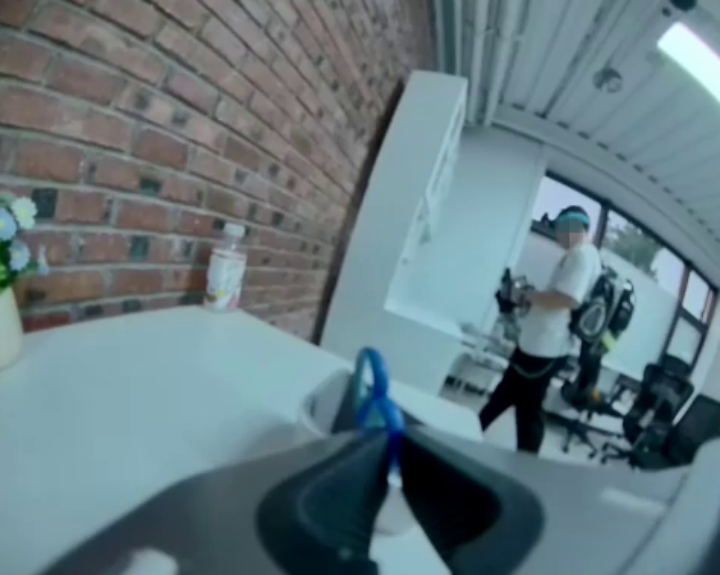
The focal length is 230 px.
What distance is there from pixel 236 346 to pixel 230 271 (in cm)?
16.8

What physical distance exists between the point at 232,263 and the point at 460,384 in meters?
2.208

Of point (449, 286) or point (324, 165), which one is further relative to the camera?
point (449, 286)

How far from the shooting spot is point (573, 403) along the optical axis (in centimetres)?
130.9

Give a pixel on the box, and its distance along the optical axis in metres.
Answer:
[315, 409], 0.162 metres

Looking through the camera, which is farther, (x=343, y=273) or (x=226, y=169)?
(x=343, y=273)

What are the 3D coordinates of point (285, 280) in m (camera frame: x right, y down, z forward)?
(-0.260, -0.026, 0.797)

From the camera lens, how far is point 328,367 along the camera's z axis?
37.7cm

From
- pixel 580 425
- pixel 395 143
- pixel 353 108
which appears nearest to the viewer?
pixel 353 108

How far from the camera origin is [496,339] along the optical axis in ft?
5.837

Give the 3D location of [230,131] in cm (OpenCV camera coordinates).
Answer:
(-27.8, -33.3, 42.2)

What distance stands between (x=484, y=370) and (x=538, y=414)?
1174 millimetres

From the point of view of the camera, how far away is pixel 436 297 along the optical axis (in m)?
2.078

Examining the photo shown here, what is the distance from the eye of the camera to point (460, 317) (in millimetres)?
2028

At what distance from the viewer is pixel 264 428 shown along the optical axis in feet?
0.686

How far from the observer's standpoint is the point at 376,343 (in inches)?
38.63

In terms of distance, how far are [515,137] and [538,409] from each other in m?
2.472

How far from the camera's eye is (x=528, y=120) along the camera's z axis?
5.554 ft
